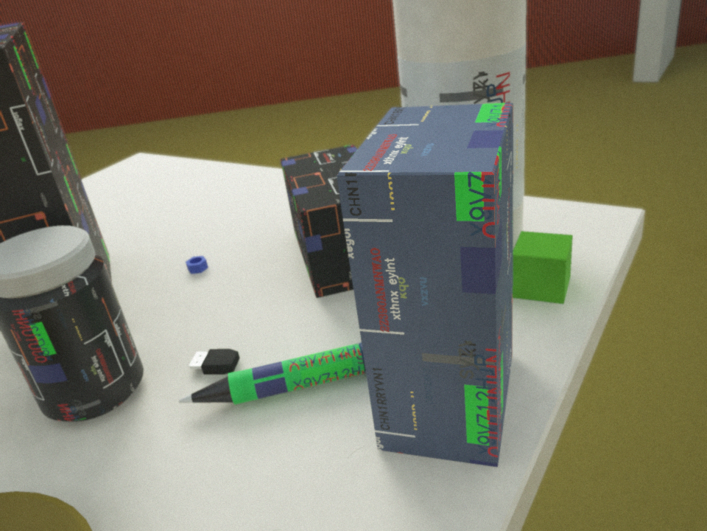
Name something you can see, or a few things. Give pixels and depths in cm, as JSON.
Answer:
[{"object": "plug", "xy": [216, 361], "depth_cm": 39.3}, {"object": "box", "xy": [434, 276], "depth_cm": 25.6}]

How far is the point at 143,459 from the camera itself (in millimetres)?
338

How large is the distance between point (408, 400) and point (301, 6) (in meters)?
3.36

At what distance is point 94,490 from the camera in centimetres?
32.3

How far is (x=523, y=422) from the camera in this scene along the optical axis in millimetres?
326

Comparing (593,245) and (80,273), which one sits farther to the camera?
(593,245)

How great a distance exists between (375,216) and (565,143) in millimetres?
2392

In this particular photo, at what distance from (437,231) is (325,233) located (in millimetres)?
198

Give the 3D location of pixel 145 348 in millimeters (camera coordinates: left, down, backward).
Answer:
(147, 58, -431)

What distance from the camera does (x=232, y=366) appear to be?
392 millimetres

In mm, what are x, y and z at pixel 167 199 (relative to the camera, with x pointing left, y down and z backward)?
(205, -73, -674)

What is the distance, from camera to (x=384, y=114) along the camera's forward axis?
3101 millimetres

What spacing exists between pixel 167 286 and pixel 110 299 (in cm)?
14.4

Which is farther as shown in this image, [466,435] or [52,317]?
[52,317]

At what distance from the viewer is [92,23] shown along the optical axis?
10.812 feet

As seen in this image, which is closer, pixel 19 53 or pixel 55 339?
pixel 55 339

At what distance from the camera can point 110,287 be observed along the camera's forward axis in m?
0.36

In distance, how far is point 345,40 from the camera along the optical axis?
134.12 inches
